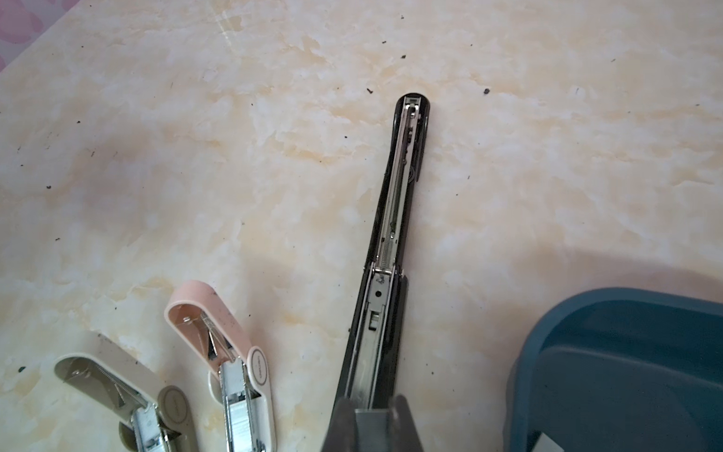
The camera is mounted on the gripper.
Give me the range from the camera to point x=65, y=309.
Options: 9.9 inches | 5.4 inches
9.9 inches
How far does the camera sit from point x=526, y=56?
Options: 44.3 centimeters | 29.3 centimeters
29.3 centimeters
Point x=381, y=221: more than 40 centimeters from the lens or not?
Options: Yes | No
No
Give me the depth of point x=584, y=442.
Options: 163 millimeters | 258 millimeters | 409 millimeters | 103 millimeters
163 millimeters
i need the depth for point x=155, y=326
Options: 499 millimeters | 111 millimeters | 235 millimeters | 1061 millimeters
235 millimeters
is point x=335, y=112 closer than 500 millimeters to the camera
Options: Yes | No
Yes
